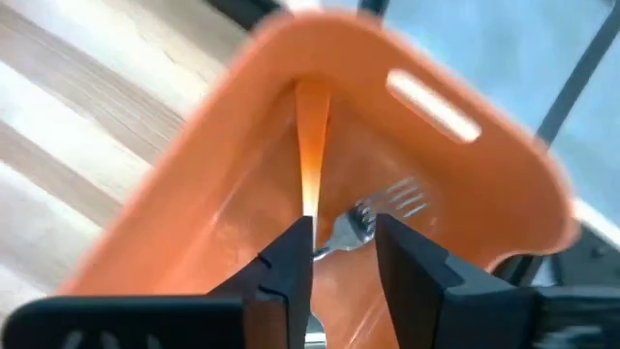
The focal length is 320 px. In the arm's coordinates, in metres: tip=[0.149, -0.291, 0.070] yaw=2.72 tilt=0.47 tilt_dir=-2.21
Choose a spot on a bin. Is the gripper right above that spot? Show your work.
Bin: pixel (194, 213)
Spot straight below the gripper: (319, 220)
Gap right in the picture ≈ -0.067 m
Gap up in the picture ≈ 0.005 m
Picture right, in the arm's axes = (cos(yaw), sin(yaw)) = (cos(2.72), sin(2.72)) = (-0.912, 0.409)
Picture up, in the arm's axes = (-sin(yaw), cos(yaw)) = (-0.409, -0.912)
Move = gap right × picture right + gap up × picture up = -0.067 × (-0.912, 0.409) + 0.005 × (-0.409, -0.912) = (0.059, -0.032) m
New position = tip + move = (0.149, -0.291) + (0.059, -0.032) = (0.208, -0.323) m
Distance to move = √(0.059² + (-0.032)²) = 0.067 m
Lined up (within 0.02 m)? 0.067 ≥ 0.02, so no
